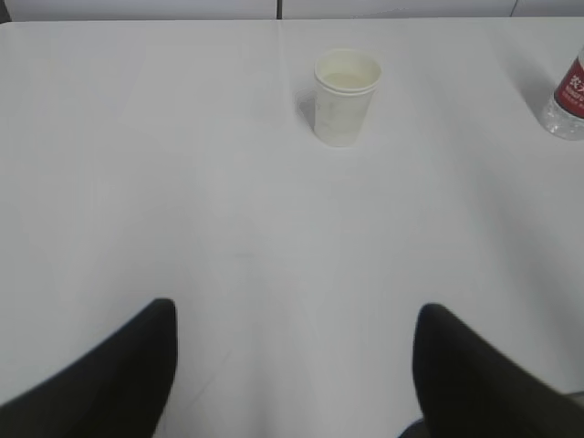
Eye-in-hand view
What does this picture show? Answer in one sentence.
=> It shows a white table with a paper cup and part of a bottle on it, seen from above a gripper's two dark fingers.
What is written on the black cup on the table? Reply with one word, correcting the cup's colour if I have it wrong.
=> White
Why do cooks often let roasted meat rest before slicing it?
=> Resting helps the meat hold on to more of its juices when it is cut.
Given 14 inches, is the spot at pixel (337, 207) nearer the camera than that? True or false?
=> False.
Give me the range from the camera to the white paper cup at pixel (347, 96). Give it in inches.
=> 17.3 inches.
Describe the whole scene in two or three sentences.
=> A mostly empty white tabletop fills the view, with a white paper cup standing near the far edge. Part of a clear bottle with a red label shows at the right edge. Two dark, blurry gripper fingers reach in from the bottom.
